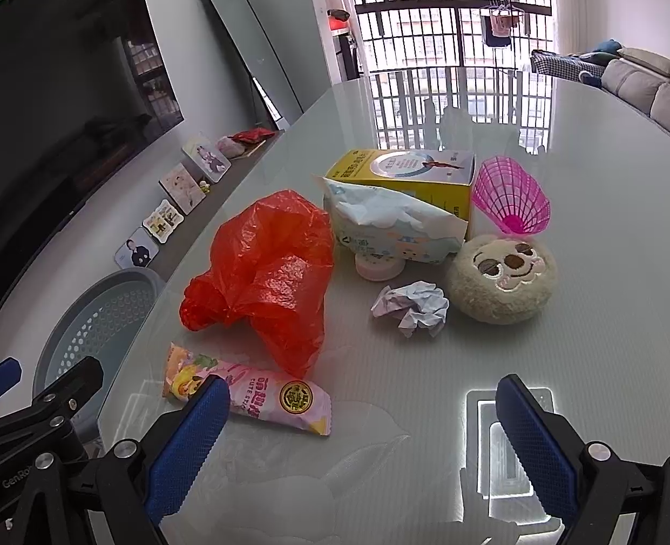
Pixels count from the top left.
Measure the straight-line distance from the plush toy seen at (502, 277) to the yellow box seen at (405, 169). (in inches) 4.6 in.
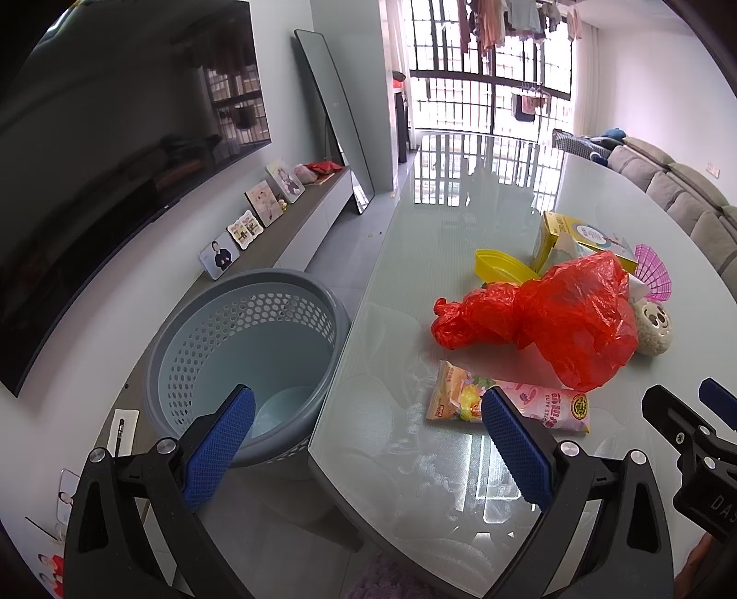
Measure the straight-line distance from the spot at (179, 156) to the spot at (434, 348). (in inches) 38.0 in.
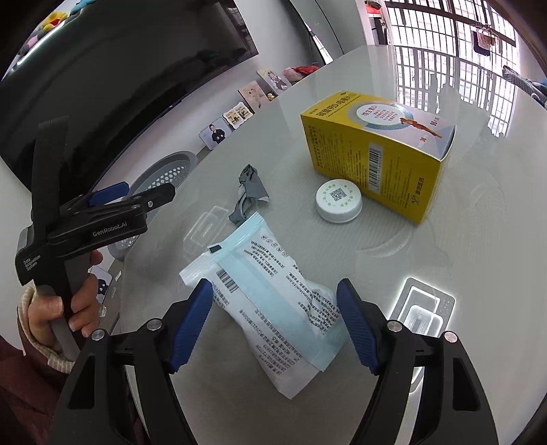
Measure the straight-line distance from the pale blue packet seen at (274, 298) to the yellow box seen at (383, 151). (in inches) 4.7 in.
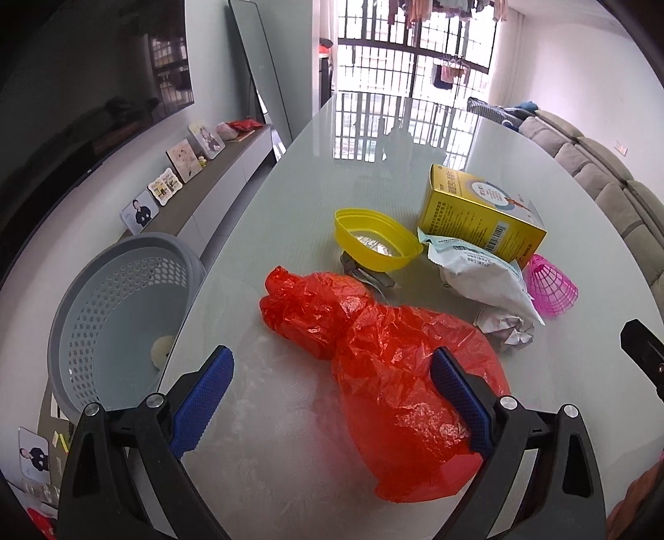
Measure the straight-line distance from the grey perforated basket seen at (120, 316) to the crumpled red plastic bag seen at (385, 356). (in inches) 16.8 in.
